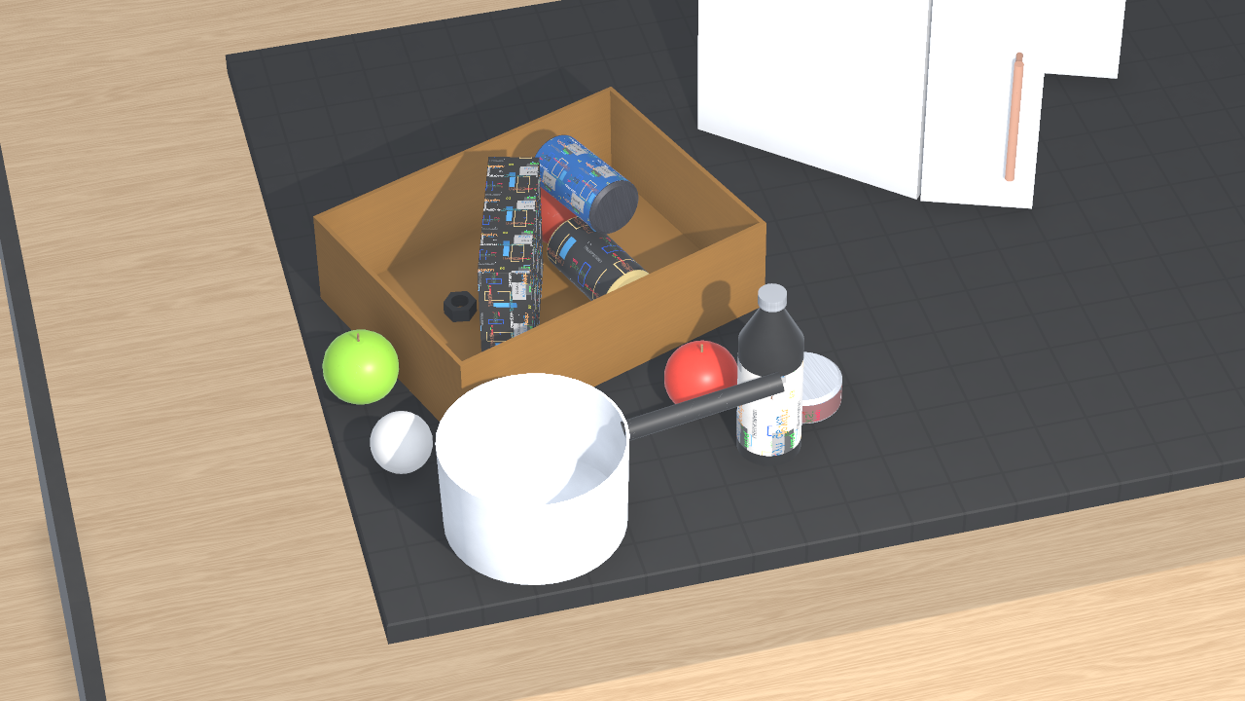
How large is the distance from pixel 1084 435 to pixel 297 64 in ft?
3.656

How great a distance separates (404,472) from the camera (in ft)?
11.917

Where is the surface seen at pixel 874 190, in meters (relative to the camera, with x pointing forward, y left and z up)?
(3.995, -0.294, 0.186)

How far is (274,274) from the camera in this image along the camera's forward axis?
16.535 ft

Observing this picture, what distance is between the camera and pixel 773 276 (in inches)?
152.90

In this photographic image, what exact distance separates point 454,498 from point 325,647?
3.411 ft

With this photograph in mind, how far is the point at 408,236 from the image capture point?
12.744 ft

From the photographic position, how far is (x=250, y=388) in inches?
191.21

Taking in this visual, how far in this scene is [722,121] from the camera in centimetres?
405.6

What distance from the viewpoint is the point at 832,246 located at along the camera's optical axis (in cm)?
392.1

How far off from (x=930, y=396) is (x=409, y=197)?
2.058 feet

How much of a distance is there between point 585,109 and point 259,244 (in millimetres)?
1258

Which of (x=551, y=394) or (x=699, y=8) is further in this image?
(x=699, y=8)

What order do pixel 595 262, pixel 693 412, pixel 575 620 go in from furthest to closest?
pixel 575 620 → pixel 595 262 → pixel 693 412

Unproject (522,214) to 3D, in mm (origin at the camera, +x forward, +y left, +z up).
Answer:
(3713, 108, 147)

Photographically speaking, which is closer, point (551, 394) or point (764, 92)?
point (551, 394)

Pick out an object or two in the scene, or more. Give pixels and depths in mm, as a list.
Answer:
- pot (549, 471): 3648 mm
- bottle (763, 356): 3556 mm

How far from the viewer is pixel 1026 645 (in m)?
4.476
